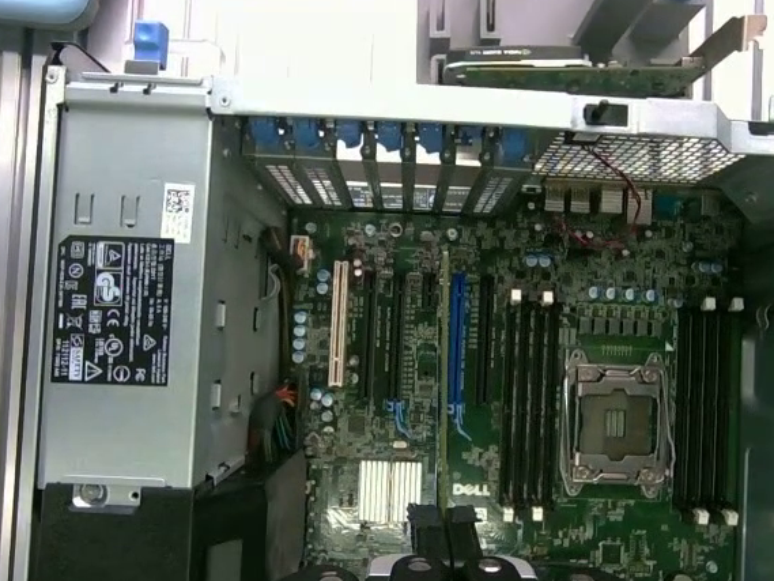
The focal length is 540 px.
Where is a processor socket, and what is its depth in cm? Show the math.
Position in the image: (615, 442)
Opposite edges: (615, 483), (619, 365)
Apparent size = √((619 - 615)² + (483 - 365)²) = 118 px
Actual size ≈ 8.3 cm
Depth = focal length × actual size / apparent size = 540 × 8.3 / 118 = 38.0 cm
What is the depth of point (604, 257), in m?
0.383
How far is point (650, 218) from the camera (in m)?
0.355
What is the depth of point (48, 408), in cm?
22.7
